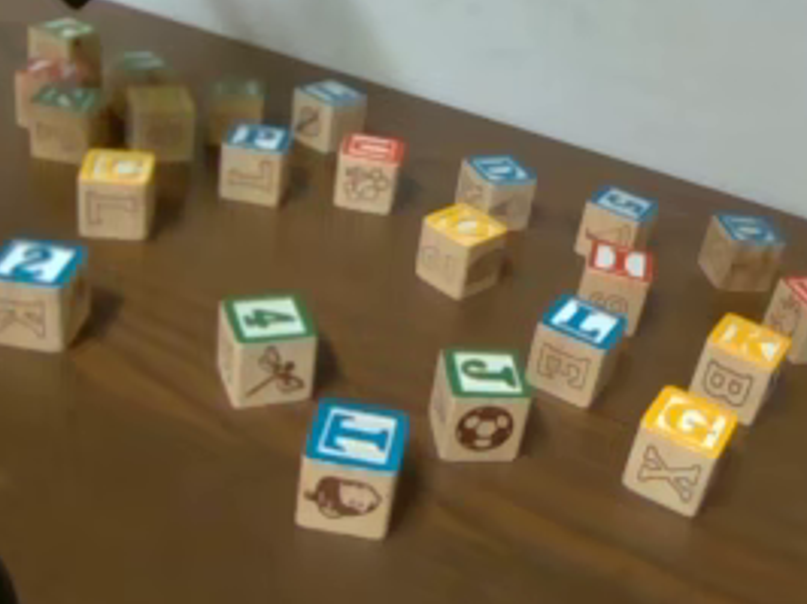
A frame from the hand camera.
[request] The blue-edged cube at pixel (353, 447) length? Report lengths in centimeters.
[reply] About 4.2 centimetres.
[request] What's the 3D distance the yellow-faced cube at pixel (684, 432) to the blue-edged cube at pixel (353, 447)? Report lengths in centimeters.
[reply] About 12.1 centimetres.
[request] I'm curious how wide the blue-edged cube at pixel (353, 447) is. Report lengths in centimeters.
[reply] About 2.9 centimetres.
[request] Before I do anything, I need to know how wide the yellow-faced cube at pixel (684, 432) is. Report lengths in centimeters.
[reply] About 2.9 centimetres.
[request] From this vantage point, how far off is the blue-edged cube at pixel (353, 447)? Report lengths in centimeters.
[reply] About 31.5 centimetres.
